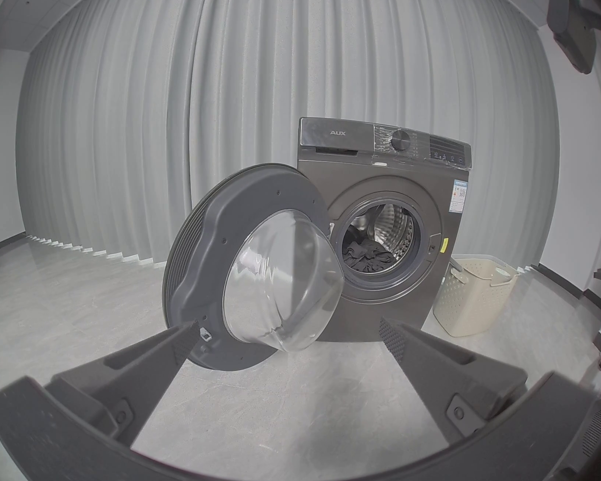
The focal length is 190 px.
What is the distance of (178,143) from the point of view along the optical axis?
907mm

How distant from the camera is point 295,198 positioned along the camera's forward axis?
366 mm

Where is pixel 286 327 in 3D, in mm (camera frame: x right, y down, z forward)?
(-22, 145, 303)

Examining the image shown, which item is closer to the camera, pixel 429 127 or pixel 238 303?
pixel 238 303

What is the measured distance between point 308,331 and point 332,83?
43.85 inches

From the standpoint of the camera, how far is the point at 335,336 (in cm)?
75.5

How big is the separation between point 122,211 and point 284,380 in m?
1.531

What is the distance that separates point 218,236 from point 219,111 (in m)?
0.978

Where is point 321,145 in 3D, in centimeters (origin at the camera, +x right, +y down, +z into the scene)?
(6.2, -26.0, 48.7)

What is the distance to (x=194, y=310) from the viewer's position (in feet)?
0.776

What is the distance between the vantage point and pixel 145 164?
932 mm

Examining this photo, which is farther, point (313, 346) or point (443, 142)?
point (313, 346)

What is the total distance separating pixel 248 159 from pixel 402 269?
3.034 feet

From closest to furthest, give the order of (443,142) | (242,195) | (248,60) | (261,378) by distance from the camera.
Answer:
(242,195), (443,142), (261,378), (248,60)

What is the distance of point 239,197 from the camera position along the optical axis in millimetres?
256

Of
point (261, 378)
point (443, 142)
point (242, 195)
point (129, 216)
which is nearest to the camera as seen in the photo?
point (242, 195)

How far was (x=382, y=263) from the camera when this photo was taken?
77.0cm

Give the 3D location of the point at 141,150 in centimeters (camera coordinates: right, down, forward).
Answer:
(-102.8, -57.2, 90.7)

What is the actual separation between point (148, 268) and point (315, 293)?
4.546 ft

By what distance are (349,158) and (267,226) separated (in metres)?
0.346

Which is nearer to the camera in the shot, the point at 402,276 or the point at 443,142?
the point at 443,142

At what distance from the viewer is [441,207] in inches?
21.77

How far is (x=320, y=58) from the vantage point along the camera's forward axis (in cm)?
76.9
